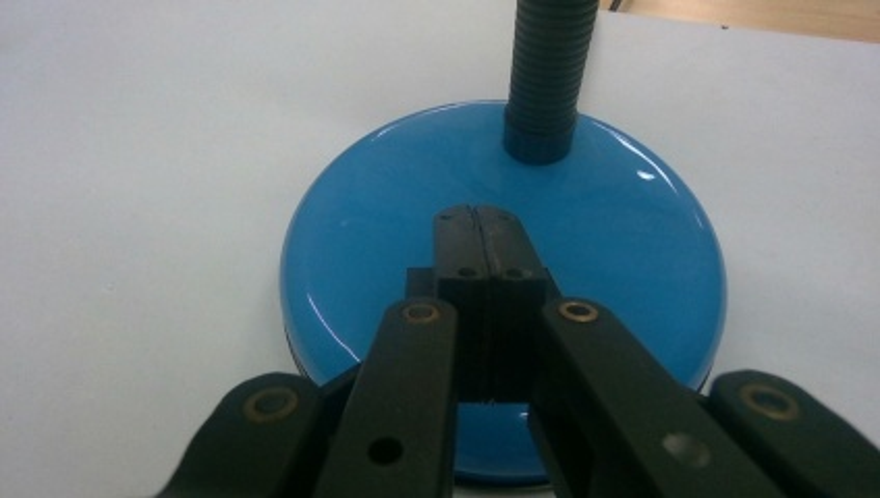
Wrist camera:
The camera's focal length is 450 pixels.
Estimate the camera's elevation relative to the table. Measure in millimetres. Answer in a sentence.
The lens's height over the table is 133 millimetres.

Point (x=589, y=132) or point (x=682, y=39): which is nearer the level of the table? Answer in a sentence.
Of point (x=589, y=132) and point (x=682, y=39), point (x=682, y=39) is lower.

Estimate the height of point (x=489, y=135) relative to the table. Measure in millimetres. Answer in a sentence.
Point (x=489, y=135) is 26 millimetres above the table.

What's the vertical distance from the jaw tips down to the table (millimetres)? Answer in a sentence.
The fingertips are 39 millimetres off the table.

